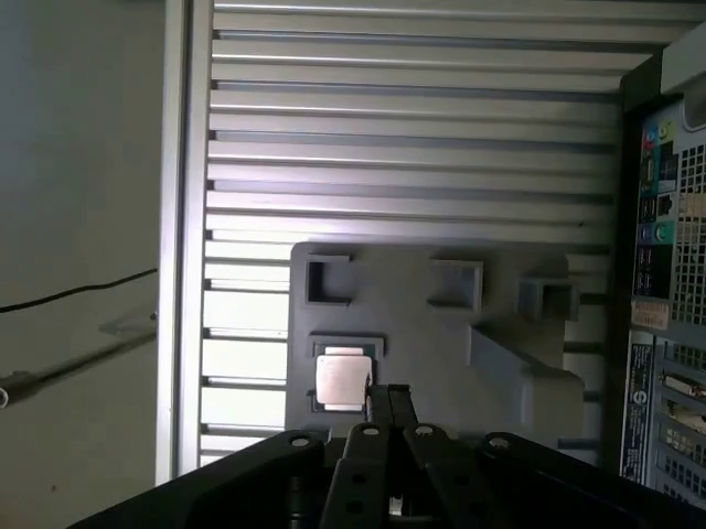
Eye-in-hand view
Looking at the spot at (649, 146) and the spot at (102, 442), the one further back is the spot at (102, 442).
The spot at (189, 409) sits 354mm from the camera.
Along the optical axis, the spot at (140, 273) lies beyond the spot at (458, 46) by 838mm.
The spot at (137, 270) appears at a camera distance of 1180mm.
